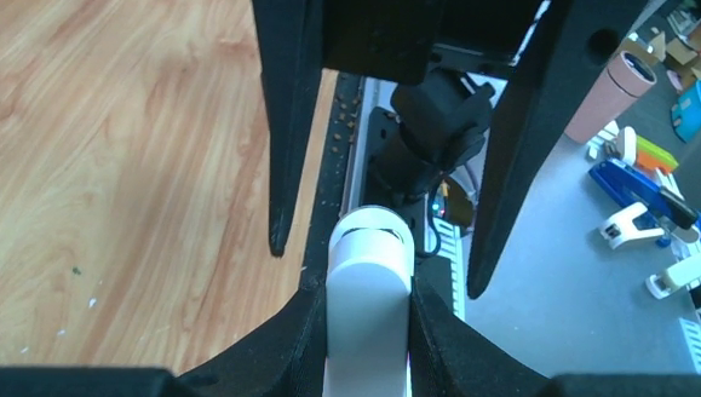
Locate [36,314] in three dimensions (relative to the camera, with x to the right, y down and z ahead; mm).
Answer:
(-197, 73, 331)

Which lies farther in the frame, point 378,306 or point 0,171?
point 0,171

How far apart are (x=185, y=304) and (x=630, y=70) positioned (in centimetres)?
65.9

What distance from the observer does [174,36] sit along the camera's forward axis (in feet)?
1.76

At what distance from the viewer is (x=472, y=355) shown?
0.08 m

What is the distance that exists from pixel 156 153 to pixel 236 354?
1.278 ft

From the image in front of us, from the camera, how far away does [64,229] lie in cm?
37.0

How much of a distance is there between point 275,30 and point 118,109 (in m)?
0.36

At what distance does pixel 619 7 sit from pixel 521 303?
447 mm

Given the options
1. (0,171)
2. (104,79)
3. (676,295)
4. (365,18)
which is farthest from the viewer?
(676,295)

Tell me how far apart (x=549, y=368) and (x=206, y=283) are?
33.3cm

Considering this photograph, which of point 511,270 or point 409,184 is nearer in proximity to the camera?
point 409,184

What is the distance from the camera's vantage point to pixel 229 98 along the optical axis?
0.52 m

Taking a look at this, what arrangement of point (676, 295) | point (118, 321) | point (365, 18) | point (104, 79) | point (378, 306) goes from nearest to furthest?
1. point (378, 306)
2. point (365, 18)
3. point (118, 321)
4. point (104, 79)
5. point (676, 295)

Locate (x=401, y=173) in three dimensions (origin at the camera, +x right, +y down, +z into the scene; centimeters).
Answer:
(4.9, -2.4, 50.5)

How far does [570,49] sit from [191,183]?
0.36 m

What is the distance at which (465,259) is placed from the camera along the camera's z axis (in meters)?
0.53

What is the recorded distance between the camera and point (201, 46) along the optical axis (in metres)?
0.54

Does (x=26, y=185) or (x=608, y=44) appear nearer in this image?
(x=608, y=44)

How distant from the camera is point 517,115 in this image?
0.15m

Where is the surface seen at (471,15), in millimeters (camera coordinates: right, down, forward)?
(38, -58, 165)

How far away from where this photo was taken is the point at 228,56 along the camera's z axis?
0.55 m

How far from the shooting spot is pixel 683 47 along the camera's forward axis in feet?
13.00
